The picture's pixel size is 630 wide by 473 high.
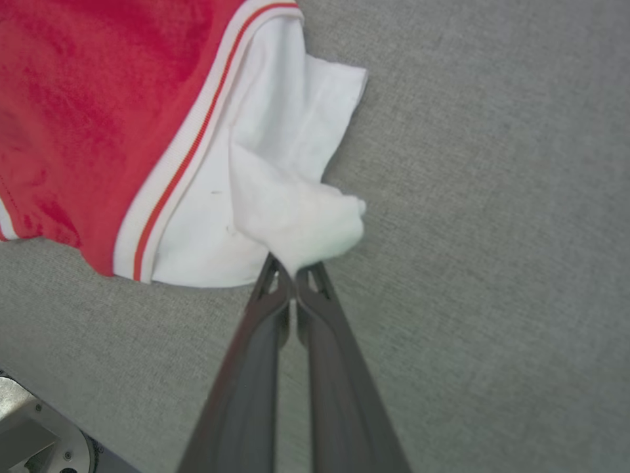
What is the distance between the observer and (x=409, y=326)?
0.483 ft

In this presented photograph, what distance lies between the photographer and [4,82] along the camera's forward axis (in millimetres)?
150

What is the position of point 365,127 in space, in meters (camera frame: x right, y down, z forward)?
(0.024, -0.052, 0.154)

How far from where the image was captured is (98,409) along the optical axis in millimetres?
148

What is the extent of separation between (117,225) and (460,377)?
170mm

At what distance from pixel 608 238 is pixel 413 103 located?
109 millimetres

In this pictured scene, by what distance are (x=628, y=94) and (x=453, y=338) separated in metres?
0.151

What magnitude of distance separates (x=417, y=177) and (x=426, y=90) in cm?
4.4

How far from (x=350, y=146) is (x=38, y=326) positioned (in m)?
0.183

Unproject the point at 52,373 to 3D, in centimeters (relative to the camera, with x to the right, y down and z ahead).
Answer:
(-13.4, 7.0, 15.1)

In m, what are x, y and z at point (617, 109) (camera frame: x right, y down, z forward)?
(0.149, -0.063, 0.161)

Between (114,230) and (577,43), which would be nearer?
(114,230)

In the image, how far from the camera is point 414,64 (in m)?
0.158

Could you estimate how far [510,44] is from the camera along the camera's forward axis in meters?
0.162

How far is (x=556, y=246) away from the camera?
15.1cm

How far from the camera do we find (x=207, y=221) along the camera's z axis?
0.473 ft

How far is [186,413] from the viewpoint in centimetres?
14.6

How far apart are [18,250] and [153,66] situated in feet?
0.393

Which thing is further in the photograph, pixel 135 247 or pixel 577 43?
pixel 577 43

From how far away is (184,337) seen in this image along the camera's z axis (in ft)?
0.488
